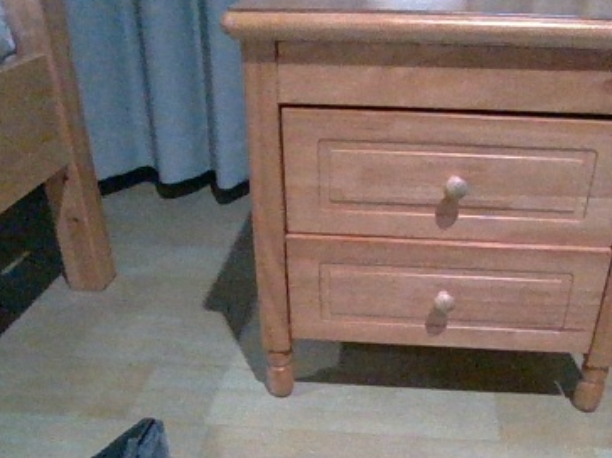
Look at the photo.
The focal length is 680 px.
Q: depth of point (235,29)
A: 685 mm.
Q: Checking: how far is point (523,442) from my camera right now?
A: 782 mm.
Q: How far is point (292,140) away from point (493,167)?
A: 212 mm.
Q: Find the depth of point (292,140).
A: 723 mm.
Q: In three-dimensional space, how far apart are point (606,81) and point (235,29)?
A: 364 mm.
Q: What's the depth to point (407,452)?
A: 779 mm.
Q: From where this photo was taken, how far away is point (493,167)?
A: 703 mm.
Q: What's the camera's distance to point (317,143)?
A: 722 mm.
